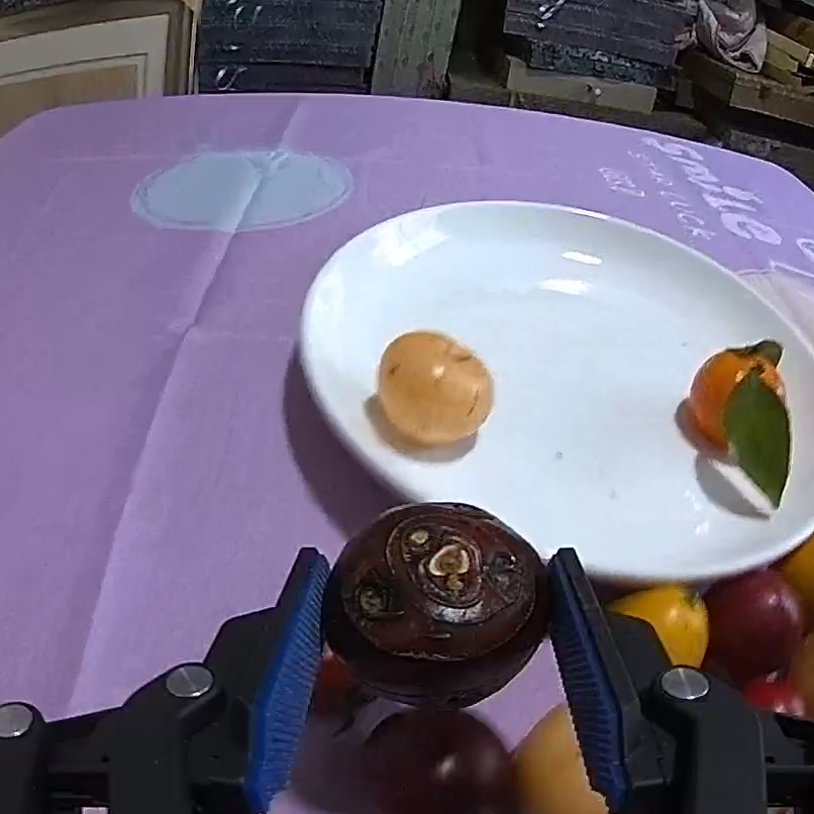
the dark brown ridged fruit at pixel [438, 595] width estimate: 3.9 cm
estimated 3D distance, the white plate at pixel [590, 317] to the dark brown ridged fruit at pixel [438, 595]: 25.5 cm
